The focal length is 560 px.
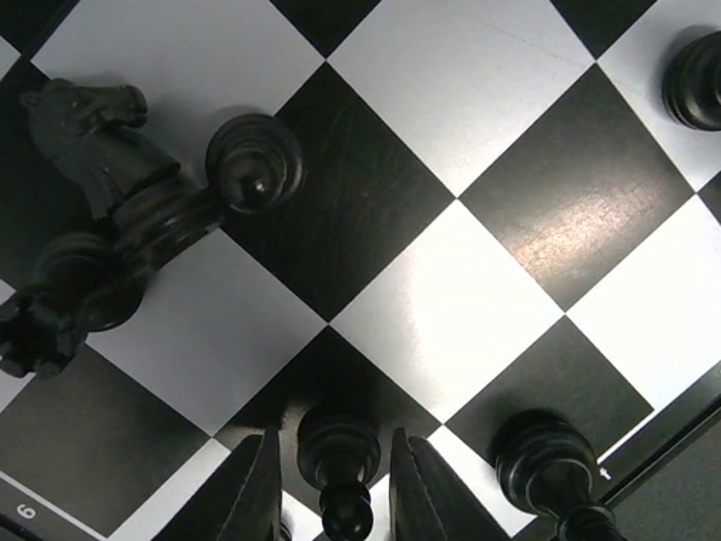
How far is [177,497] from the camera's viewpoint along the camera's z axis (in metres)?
0.11

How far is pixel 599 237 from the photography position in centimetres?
10.3

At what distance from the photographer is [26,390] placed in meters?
0.10

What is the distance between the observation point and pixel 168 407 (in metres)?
0.10

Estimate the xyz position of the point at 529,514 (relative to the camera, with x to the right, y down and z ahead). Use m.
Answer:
(0.036, 0.052, 0.120)

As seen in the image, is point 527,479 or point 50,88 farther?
point 527,479

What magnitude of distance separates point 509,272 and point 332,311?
0.107 ft

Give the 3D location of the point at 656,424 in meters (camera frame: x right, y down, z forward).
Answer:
(0.061, 0.032, 0.118)

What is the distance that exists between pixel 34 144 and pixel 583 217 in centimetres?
9.2

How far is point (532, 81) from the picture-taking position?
9.3 cm

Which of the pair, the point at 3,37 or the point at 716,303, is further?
the point at 716,303

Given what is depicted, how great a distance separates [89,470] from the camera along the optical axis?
10.3 cm

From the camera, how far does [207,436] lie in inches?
4.10

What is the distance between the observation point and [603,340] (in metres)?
0.11

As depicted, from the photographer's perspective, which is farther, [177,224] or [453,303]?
[453,303]

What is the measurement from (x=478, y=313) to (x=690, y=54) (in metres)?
0.06

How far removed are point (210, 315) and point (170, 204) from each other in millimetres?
27

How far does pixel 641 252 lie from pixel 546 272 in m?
0.02

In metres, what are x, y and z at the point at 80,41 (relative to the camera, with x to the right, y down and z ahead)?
(-0.042, -0.034, 0.081)

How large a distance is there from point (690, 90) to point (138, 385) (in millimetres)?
106

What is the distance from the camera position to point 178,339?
0.10m
